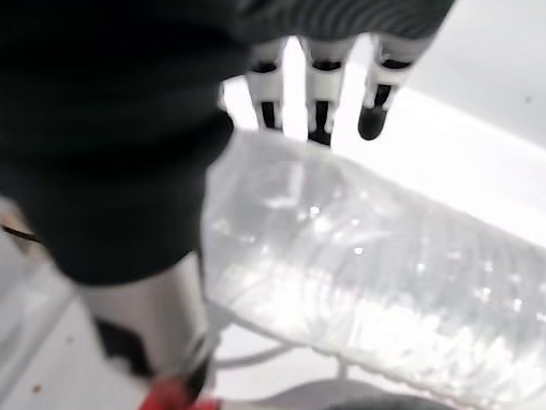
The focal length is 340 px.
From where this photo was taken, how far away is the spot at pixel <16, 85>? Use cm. 4.7 centimeters
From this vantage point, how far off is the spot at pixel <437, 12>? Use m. 0.078 meters
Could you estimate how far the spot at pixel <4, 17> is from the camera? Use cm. 4.5 centimeters
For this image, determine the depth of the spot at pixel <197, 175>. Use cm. 6.4 centimeters
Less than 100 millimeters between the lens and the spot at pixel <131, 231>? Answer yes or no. yes
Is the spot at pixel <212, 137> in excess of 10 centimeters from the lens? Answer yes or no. no
